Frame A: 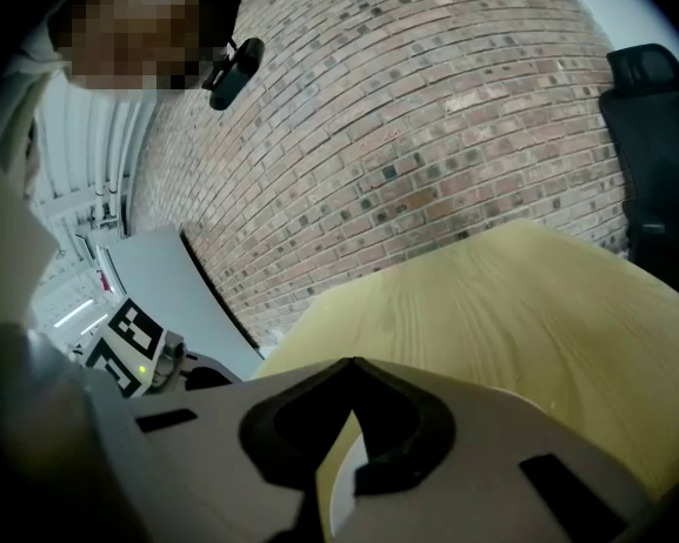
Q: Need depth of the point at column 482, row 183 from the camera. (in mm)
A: about 430 mm
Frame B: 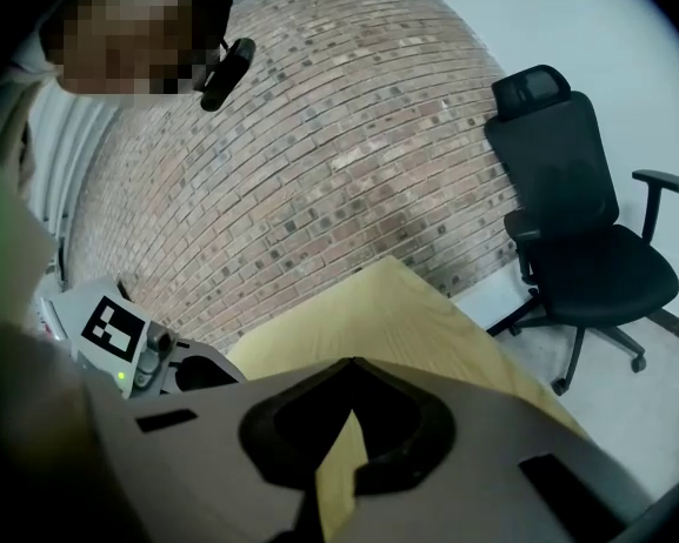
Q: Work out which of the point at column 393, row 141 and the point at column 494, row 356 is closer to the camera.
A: the point at column 494, row 356
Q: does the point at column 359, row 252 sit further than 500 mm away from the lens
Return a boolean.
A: true
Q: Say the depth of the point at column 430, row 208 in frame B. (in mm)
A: about 632 mm
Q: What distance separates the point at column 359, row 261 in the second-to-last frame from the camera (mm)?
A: about 711 mm
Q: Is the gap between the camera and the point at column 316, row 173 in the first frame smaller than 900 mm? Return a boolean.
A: true
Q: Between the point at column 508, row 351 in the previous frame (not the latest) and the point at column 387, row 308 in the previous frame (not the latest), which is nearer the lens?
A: the point at column 508, row 351 in the previous frame (not the latest)
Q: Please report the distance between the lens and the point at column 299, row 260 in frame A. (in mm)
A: about 816 mm
